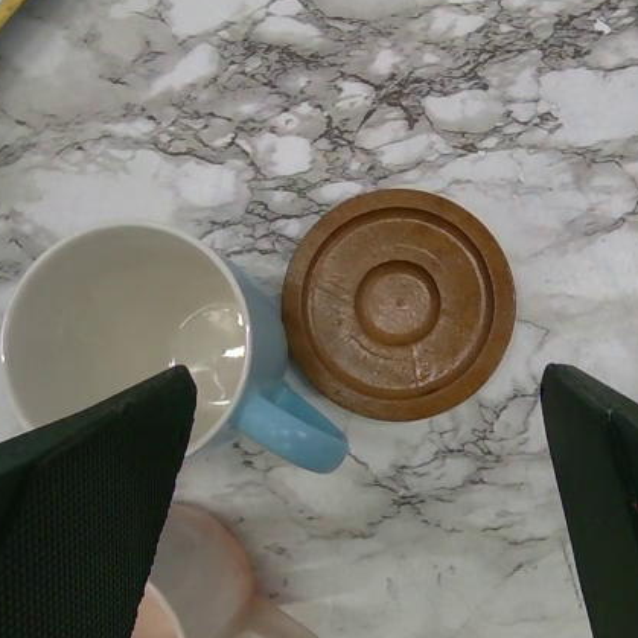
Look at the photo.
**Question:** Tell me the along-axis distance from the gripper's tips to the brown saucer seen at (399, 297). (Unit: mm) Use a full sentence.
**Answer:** Counting only the direction the gripper points, the brown saucer seen at (399, 297) is ahead of the jaw tips by 104 mm.

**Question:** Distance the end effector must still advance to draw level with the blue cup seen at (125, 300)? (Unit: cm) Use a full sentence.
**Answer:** Looking down the gripper's axis, the fingertips are behind the blue cup seen at (125, 300) by 7.5 cm.

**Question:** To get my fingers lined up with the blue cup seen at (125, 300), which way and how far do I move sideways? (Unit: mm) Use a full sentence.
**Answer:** The sideways correction needed to align the end effector with the blue cup seen at (125, 300) is 102 mm left.

